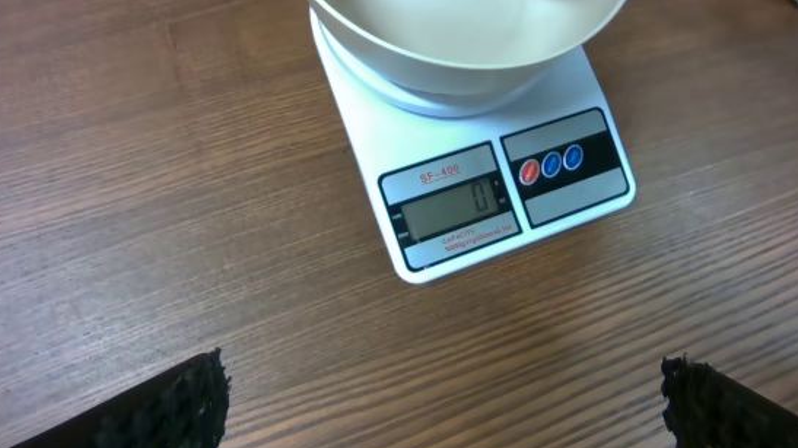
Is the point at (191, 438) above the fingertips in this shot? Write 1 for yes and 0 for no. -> 0.
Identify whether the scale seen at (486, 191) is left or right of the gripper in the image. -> To bring the tool in line with the scale seen at (486, 191), nudge it right.
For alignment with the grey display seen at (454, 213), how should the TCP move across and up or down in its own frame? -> To center the grey display seen at (454, 213) on the tool axis, the gripper moves 0.2 cm to the left and 4.1 cm down.
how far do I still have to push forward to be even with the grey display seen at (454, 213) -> For the fingertips to be even with the grey display seen at (454, 213), the arm must advance 16.4 cm.
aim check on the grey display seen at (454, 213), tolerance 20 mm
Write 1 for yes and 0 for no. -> 0
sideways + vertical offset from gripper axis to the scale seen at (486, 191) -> The in-plane displacement from the gripper axis to the scale seen at (486, 191) amounts to 1.6 cm to the right and 3.2 cm down.
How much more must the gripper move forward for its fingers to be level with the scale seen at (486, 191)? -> The gripper's remaining advance to be level with the scale seen at (486, 191) is 17.3 cm.
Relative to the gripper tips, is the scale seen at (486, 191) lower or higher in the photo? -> The scale seen at (486, 191) is higher in the photo.
